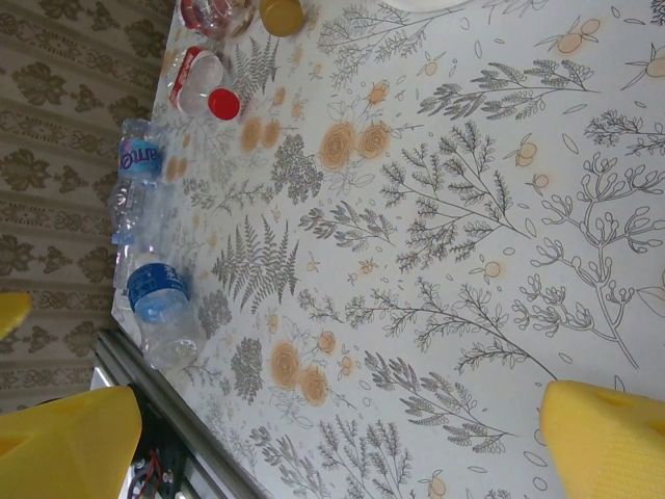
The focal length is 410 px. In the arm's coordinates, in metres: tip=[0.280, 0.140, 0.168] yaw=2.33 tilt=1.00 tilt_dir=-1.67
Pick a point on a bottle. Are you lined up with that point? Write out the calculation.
Bottle: pixel (171, 338)
Spot straight below the gripper: (561, 371)
Gap right in the image ≈ -0.404 m
Gap up in the image ≈ 0.030 m
Image right, in the arm's axes = (cos(yaw), sin(yaw)) = (cos(2.33), sin(2.33)) = (-0.688, 0.725)
Image up, in the arm's axes = (-sin(yaw), cos(yaw)) = (-0.725, -0.688)
Move = gap right × image right + gap up × image up = -0.404 × (-0.688, 0.725) + 0.030 × (-0.725, -0.688) = (0.256, -0.314) m
Goal = tip + move = (0.280, 0.140) + (0.256, -0.314) = (0.536, -0.174) m
Length of the move = √(0.256² + (-0.314)²) = 0.405 m
Lined up (within 0.02 m)? 0.405 ≥ 0.02, so no
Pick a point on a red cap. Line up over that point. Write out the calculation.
Red cap: pixel (222, 101)
Spot straight below the gripper: (561, 371)
Gap right in the image ≈ -0.287 m
Gap up in the image ≈ 0.278 m
Image right, in the arm's axes = (cos(yaw), sin(yaw)) = (cos(2.33), sin(2.33)) = (-0.688, 0.725)
Image up, in the arm's axes = (-sin(yaw), cos(yaw)) = (-0.725, -0.688)
Move = gap right × image right + gap up × image up = -0.287 × (-0.688, 0.725) + 0.278 × (-0.725, -0.688) = (-0.004, -0.399) m
Goal = tip + move = (0.280, 0.140) + (-0.004, -0.399) = (0.276, -0.259) m
Length of the move = √((-0.004)² + (-0.399)²) = 0.399 m
Lined up before the move (within 0.02 m)? 0.399 ≥ 0.02, so no
